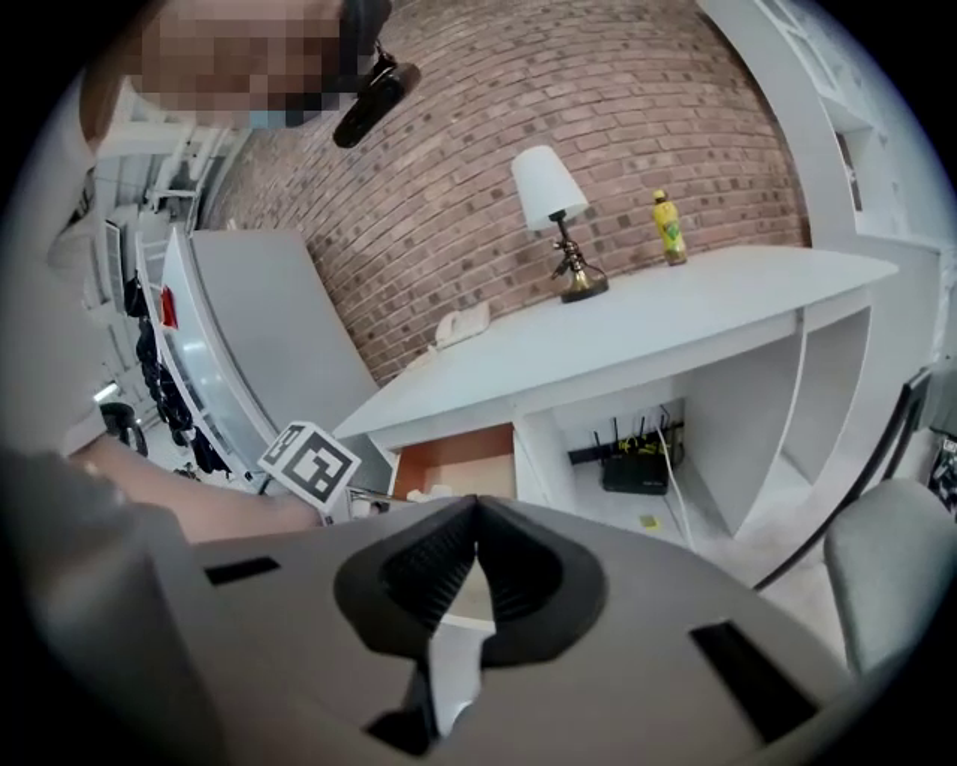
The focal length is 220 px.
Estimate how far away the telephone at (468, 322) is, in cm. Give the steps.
Real span ≈ 18.0 cm
Opposite edges: (435, 334), (489, 316)
Apparent span = √((489 - 435)² + (334 - 316)²) = 57 px
Distance from the camera = focal length · real span / apparent span = 220 · 18.0 / 57 = 69.5 cm
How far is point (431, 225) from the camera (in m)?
0.71
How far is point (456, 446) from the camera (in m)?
0.46
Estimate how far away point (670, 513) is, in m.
0.59
